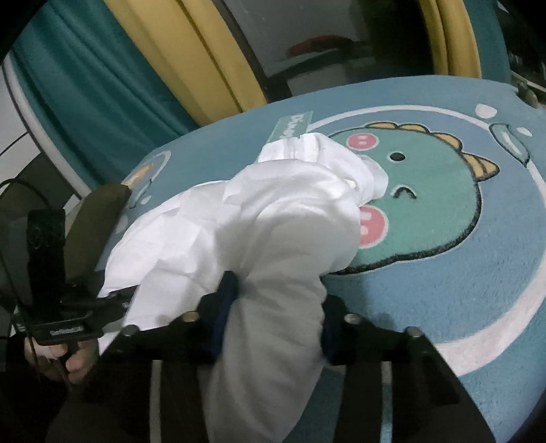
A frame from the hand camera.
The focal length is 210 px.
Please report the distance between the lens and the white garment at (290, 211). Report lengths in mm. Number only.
122
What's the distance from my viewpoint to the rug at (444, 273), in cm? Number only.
8.4
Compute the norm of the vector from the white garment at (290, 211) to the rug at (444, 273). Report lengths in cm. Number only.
9.8
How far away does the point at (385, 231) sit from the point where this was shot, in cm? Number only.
11.8
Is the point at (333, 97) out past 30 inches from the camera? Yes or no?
No
